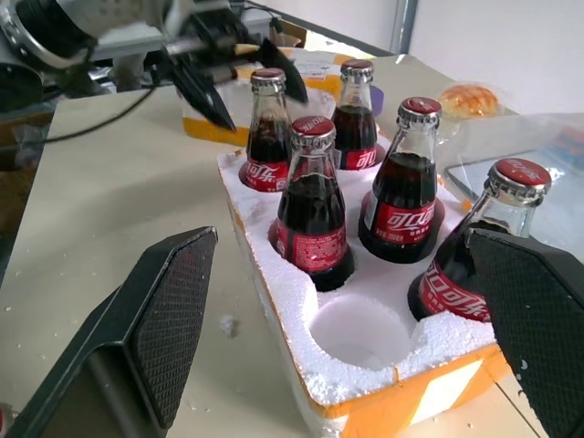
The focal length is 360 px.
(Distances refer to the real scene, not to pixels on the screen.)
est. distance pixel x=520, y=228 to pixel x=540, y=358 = 15.0 centimeters.
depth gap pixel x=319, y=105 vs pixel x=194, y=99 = 17.7 centimeters.
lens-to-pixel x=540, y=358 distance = 7.0 centimeters.
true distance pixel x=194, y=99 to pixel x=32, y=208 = 31.2 centimeters.
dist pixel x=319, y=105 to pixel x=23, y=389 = 43.6 centimeters.
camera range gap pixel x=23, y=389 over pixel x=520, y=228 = 9.2 centimeters.
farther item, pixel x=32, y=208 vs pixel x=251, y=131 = Pixel x=32, y=208.
